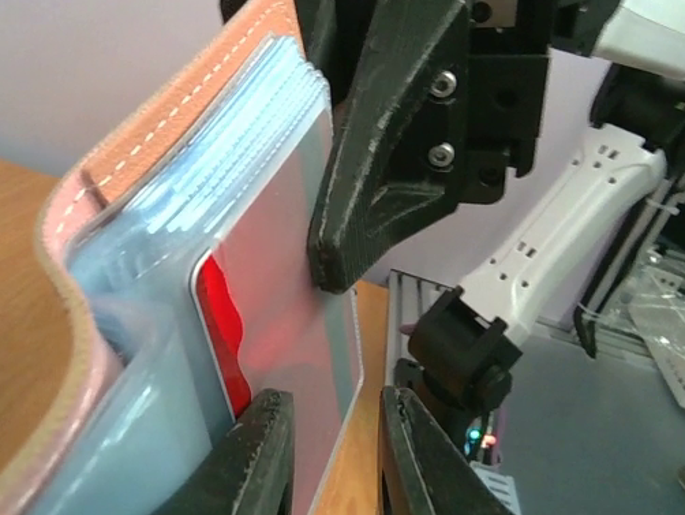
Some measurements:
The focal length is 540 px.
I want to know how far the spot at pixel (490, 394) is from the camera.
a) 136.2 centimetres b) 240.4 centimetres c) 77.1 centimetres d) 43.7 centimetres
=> d
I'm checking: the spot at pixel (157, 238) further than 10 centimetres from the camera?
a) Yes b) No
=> b
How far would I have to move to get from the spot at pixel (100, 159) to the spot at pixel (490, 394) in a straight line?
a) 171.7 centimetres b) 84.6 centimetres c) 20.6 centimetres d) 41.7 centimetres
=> d
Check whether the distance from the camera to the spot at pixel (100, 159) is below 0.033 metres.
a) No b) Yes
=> a
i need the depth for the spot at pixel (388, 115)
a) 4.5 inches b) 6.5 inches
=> a
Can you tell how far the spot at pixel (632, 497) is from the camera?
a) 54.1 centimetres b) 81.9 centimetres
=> a
